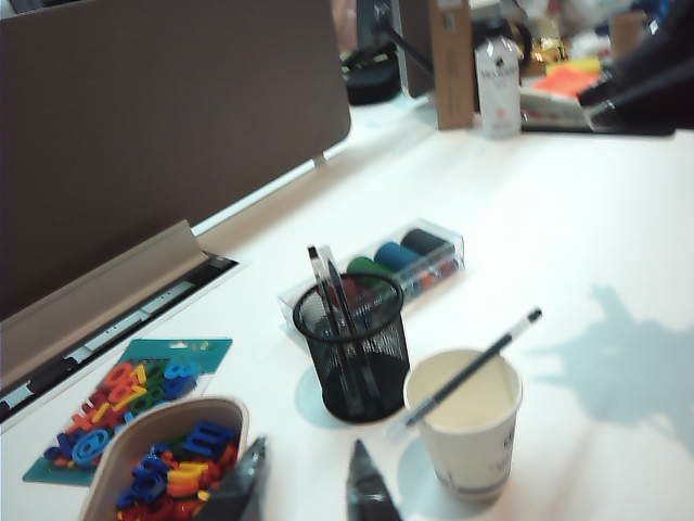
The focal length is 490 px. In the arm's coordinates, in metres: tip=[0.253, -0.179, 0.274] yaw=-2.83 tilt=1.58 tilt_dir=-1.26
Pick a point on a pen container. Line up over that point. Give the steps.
Pen container: pixel (352, 377)
Going straight down, the gripper lands: below the picture
Offset right in the picture ≈ -0.047 m
Offset up in the picture ≈ 0.236 m
Picture right, in the arm's axes = (cos(yaw), sin(yaw)) = (cos(-2.83), sin(-2.83)) = (-0.952, -0.307)
Picture up, in the arm's axes = (-sin(yaw), cos(yaw)) = (0.307, -0.952)
Move = offset right * picture right + offset up * picture up = -0.047 * (-0.952, -0.307) + 0.236 * (0.307, -0.952) = (0.117, -0.210) m
New position = tip + move = (0.253, -0.179) + (0.117, -0.210) = (0.370, -0.389) m
Length of the move = sqrt(0.117^2 + (-0.210)^2) = 0.240 m
Lined up before the move (within 0.02 m)? 0.240 >= 0.02, so no
